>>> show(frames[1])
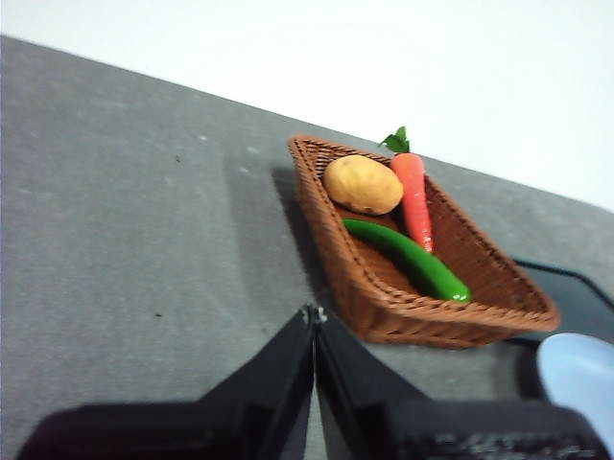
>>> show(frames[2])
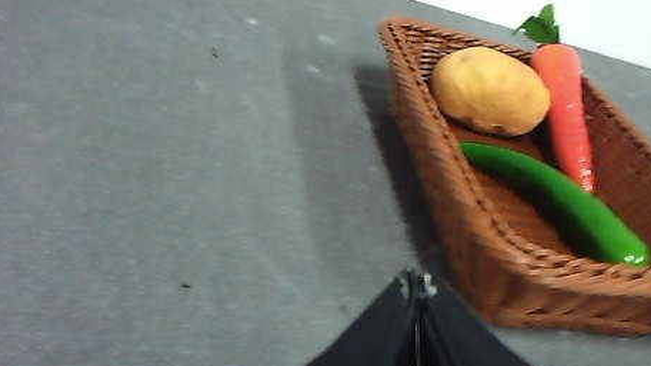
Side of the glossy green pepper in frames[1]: right.
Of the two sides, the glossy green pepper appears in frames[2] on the right.
